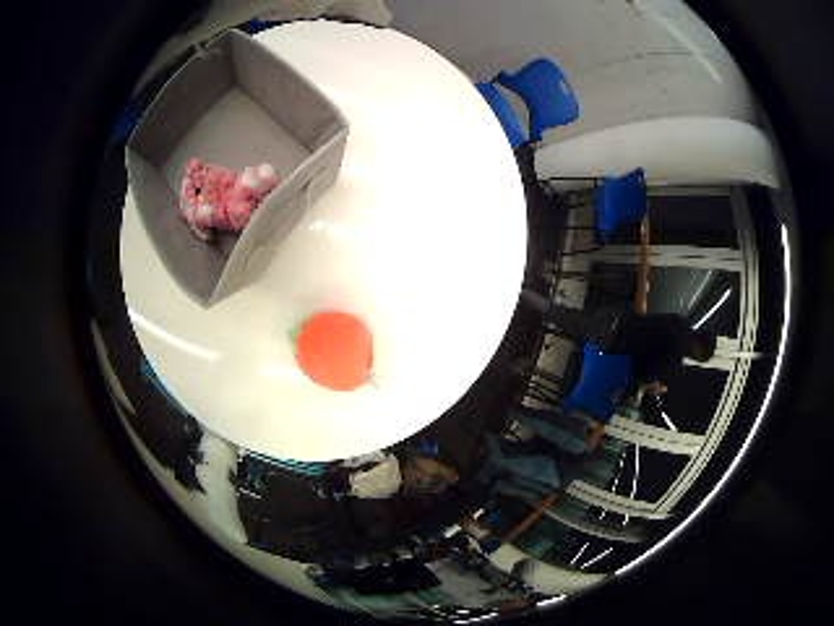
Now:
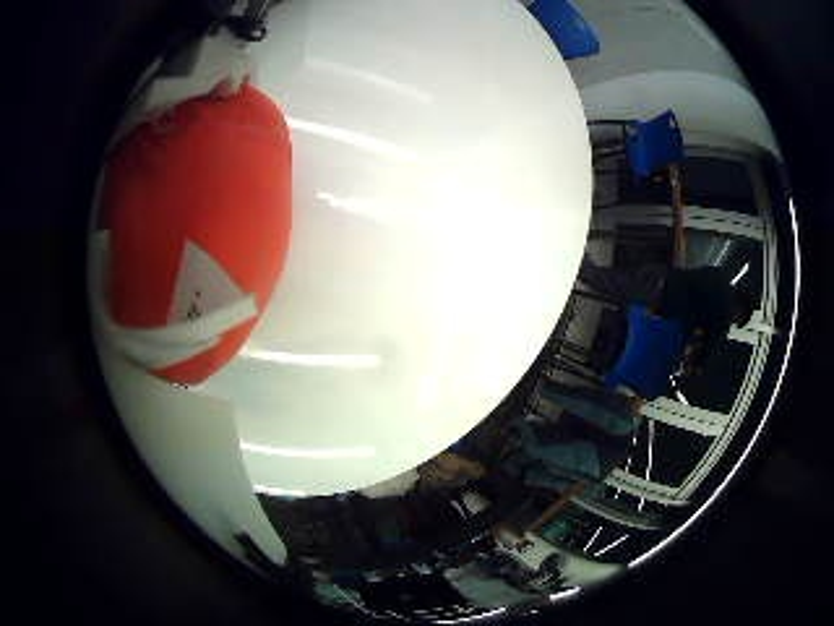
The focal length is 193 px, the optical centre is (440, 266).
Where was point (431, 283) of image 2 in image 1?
[412, 356]
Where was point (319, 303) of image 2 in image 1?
[373, 365]
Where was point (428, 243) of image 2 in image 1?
[412, 342]
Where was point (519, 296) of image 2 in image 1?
[455, 357]
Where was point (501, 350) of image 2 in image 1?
[446, 381]
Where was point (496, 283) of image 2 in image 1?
[441, 353]
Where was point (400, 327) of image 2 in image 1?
[400, 371]
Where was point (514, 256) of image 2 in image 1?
[451, 341]
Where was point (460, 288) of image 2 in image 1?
[424, 357]
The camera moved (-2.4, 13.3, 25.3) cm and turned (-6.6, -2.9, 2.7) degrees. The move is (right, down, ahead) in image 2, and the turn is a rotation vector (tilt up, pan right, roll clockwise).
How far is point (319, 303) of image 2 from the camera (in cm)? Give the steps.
Match in image 1: (373, 365)
Lens distortion: too large to triangulate
Estimated depth ≈ 11.8 cm
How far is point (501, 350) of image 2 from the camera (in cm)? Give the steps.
Match in image 1: (446, 381)
Lens distortion: too large to triangulate
Estimated depth ≈ 21.3 cm
